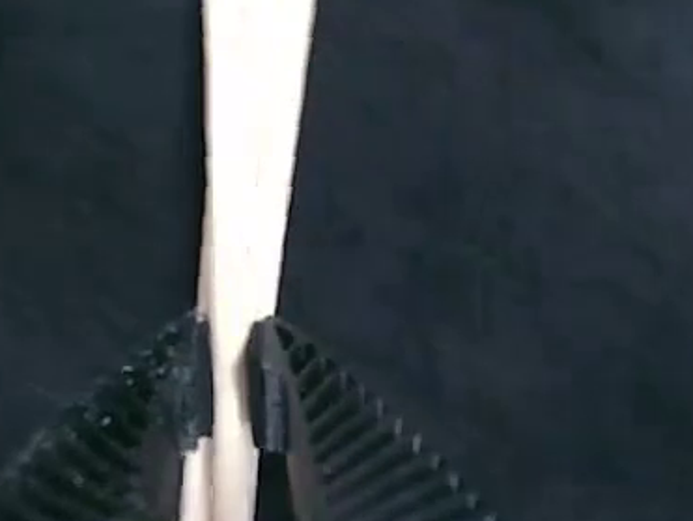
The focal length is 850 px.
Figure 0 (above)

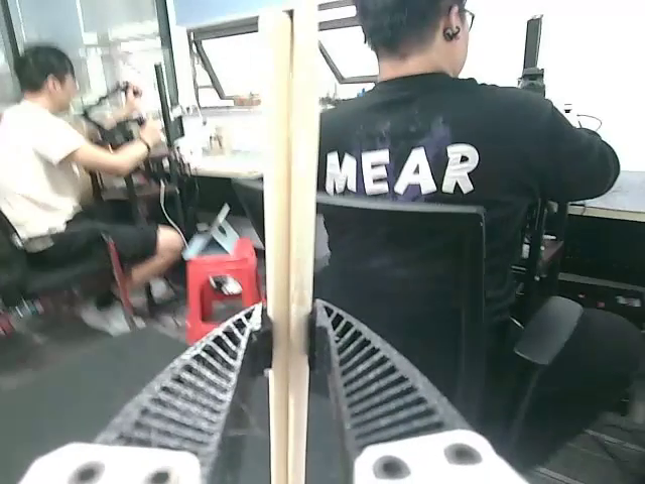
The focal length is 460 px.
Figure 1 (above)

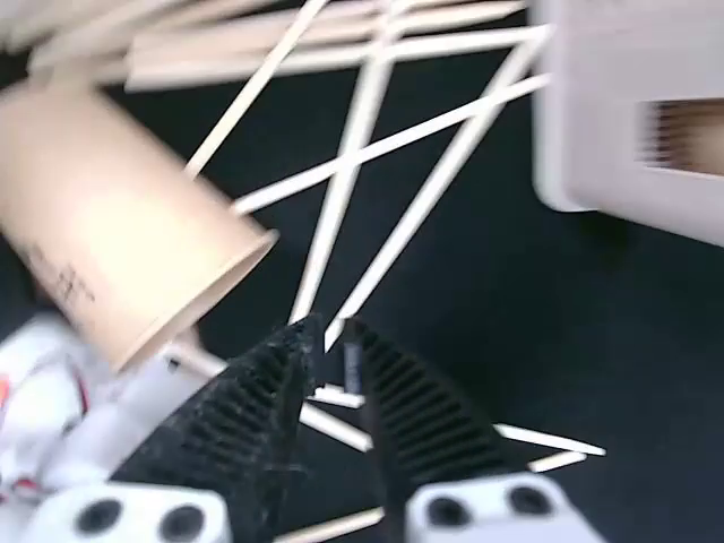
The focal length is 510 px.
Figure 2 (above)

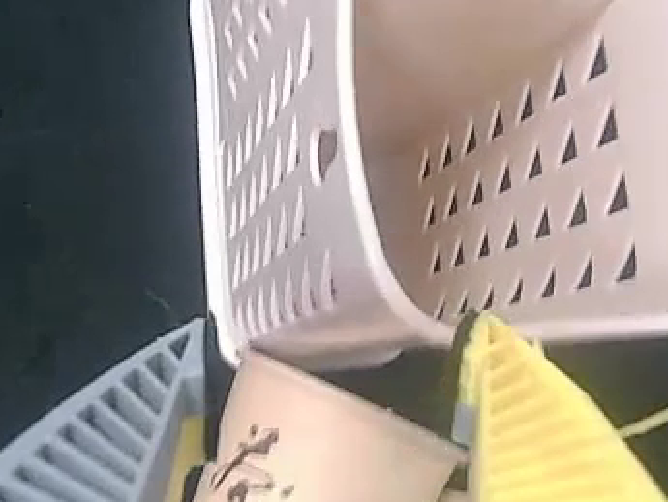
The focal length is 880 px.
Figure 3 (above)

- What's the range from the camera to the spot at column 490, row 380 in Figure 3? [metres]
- Depth: 0.124 m.
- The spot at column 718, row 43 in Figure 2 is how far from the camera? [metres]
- I'd estimate 0.152 m.
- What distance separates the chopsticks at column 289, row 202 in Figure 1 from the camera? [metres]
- 0.119 m or so.
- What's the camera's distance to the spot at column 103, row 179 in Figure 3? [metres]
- The depth is 0.297 m.
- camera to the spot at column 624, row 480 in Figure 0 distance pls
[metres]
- It's 0.140 m away.
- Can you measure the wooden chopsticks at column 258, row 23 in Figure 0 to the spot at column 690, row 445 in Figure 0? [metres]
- Estimated: 0.094 m.
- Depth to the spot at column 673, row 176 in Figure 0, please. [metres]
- The spot at column 673, row 176 in Figure 0 sits about 0.127 m away.
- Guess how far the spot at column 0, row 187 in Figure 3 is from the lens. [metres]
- About 0.287 m from the camera.
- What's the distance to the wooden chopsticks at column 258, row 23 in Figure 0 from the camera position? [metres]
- The wooden chopsticks at column 258, row 23 in Figure 0 sits about 0.115 m away.
